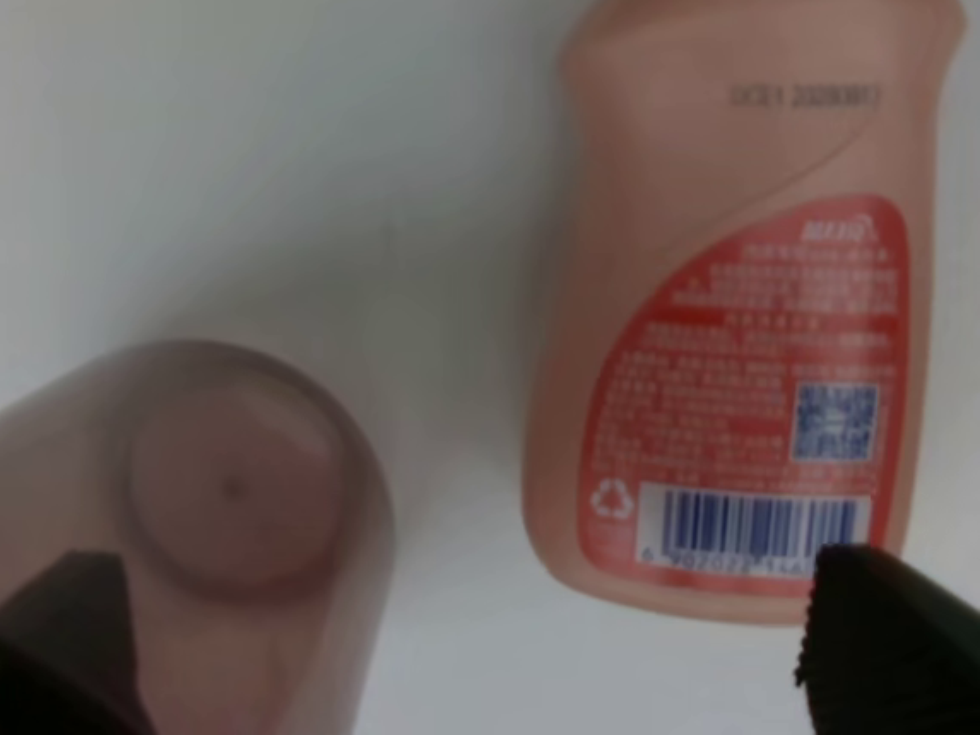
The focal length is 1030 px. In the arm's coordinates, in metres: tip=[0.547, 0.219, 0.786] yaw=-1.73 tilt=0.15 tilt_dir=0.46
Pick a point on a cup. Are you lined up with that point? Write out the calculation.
Cup: pixel (209, 494)
Spot straight below the gripper: (486, 424)
Gap right in the picture ~ -0.049 m
Gap up in the picture ~ -0.015 m
Picture right, in the arm's axes = (cos(yaw), sin(yaw)) = (cos(-1.73), sin(-1.73)) = (-0.159, -0.987)
Picture up, in the arm's axes = (-sin(yaw), cos(yaw)) = (0.987, -0.159)
Move = gap right * picture right + gap up * picture up = -0.049 * (-0.159, -0.987) + (-0.015) * (0.987, -0.159) = (-0.007, 0.051) m
New position = tip + move = (0.547, 0.219) + (-0.007, 0.051) = (0.540, 0.270) m
Length of the move = sqrt((-0.007)**2 + 0.051**2) = 0.051 m
Lined up (within 0.02 m)? 0.051 >= 0.02, so no
